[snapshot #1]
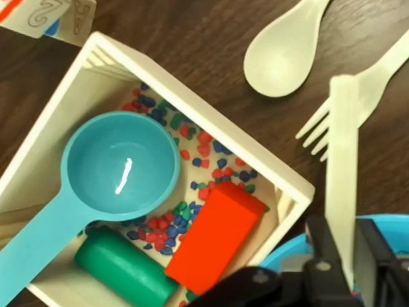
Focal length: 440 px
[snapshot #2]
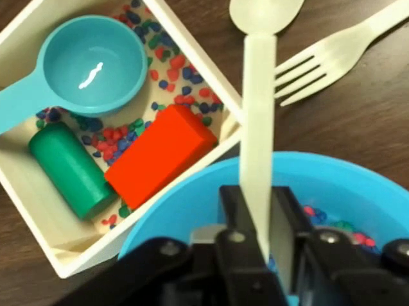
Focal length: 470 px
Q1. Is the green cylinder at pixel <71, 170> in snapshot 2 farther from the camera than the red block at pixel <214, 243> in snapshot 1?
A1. Yes

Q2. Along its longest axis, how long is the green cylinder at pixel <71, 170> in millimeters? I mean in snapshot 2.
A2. 64 mm

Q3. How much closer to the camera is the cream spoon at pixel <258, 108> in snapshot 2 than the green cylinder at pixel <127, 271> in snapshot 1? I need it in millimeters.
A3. 97 mm

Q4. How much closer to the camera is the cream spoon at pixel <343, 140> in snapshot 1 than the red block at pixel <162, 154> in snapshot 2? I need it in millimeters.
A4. 98 mm

